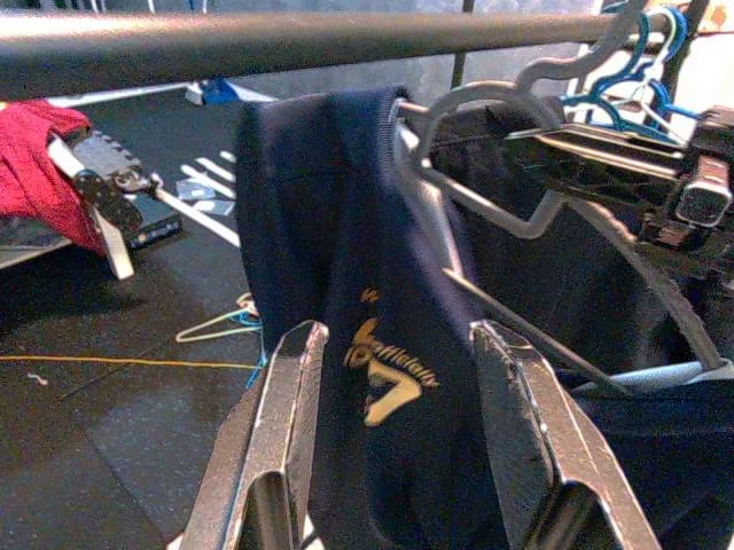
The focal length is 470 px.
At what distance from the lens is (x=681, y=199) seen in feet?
0.51

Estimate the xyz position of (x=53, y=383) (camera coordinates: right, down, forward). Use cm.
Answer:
(-74.4, 25.3, 107.7)

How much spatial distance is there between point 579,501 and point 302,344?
56 millimetres

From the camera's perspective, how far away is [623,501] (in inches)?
2.51

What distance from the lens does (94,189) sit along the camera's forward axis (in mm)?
998

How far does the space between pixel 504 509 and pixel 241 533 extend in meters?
0.05

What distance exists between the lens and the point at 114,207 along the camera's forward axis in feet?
3.36

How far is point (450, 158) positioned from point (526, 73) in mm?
69

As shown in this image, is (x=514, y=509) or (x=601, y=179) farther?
(x=601, y=179)

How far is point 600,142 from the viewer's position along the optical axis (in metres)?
0.18

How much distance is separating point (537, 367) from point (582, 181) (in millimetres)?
123

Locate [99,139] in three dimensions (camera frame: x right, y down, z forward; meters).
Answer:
(-0.709, -0.352, 1.200)

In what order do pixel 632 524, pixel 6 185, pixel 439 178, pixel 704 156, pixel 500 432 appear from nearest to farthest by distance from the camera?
1. pixel 632 524
2. pixel 500 432
3. pixel 704 156
4. pixel 439 178
5. pixel 6 185

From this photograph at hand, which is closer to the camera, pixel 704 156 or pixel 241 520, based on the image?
pixel 241 520

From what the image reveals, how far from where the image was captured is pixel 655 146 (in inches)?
6.86

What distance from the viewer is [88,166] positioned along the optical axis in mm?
1091

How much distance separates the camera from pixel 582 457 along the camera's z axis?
6.9 cm

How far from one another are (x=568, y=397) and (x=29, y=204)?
120.2 centimetres

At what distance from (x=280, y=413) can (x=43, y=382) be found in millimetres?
1275

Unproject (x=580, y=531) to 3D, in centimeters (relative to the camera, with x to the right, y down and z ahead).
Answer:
(3.0, 3.8, 6.8)

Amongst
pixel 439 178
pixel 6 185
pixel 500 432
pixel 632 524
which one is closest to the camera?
pixel 632 524

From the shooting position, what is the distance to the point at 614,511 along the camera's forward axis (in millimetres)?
63

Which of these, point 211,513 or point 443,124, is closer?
point 211,513
